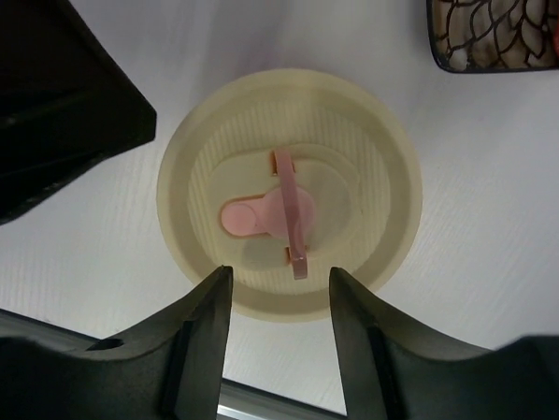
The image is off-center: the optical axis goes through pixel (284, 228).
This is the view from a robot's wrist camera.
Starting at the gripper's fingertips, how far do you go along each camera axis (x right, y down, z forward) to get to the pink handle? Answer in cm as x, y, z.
(0.2, -4.3, -0.1)

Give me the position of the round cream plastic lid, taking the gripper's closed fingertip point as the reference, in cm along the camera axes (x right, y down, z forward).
(2.9, -5.0, -0.2)

